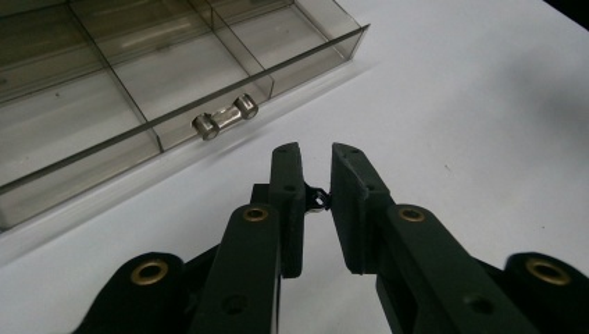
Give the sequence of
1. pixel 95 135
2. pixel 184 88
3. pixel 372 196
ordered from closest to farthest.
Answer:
pixel 372 196, pixel 95 135, pixel 184 88

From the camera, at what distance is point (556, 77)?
27.3cm

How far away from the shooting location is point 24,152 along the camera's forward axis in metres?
0.147

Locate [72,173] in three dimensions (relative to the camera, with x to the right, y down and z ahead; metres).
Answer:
(-0.097, 0.003, 0.130)

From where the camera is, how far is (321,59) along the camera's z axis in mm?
193

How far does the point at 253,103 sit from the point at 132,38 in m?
0.096

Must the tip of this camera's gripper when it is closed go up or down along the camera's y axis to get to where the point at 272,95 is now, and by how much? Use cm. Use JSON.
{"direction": "up", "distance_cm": 5.3}

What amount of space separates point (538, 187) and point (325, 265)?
167mm

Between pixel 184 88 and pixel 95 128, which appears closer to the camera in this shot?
pixel 95 128

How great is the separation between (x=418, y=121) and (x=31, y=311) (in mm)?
233

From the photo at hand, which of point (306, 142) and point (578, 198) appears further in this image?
point (578, 198)

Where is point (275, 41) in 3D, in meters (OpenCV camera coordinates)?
(-0.014, -0.091, 0.218)

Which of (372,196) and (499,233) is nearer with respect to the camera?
(372,196)

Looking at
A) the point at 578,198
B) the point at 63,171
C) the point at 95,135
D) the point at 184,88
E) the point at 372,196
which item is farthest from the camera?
the point at 578,198

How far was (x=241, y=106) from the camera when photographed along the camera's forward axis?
16.5cm

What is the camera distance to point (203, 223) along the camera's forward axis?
0.150m

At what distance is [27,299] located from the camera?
122mm

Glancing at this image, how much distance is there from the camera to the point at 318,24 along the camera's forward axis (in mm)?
231

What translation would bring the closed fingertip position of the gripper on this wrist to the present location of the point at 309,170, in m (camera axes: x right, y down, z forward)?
(-0.001, -0.006, 0.063)

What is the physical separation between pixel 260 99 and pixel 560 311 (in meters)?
0.165

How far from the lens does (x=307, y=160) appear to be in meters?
0.179

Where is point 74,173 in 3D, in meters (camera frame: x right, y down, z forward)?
(-0.096, 0.003, 0.131)

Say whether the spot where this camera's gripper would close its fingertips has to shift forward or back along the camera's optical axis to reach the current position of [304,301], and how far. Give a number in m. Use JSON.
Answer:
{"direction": "forward", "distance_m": 0.030}

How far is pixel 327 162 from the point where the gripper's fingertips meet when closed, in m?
0.070

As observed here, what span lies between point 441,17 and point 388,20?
0.196 ft

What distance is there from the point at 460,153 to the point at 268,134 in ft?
0.435

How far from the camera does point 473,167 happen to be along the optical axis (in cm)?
20.3
